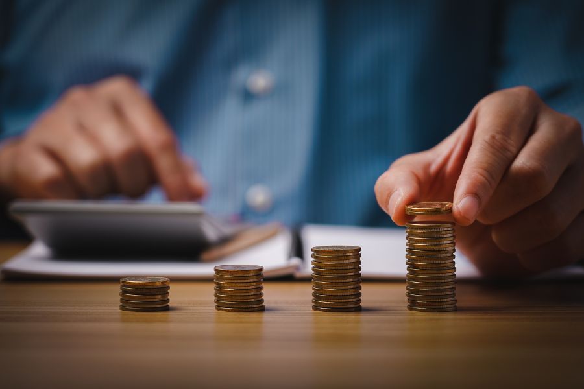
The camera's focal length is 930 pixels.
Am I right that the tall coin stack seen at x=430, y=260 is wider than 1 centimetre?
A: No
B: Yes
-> B
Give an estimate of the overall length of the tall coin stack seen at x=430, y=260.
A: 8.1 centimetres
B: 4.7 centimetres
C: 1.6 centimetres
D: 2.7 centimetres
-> B
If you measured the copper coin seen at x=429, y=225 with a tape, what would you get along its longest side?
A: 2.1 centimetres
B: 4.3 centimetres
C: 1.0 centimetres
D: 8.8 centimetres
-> A
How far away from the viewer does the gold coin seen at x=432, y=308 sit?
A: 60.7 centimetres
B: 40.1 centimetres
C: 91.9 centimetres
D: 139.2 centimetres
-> B
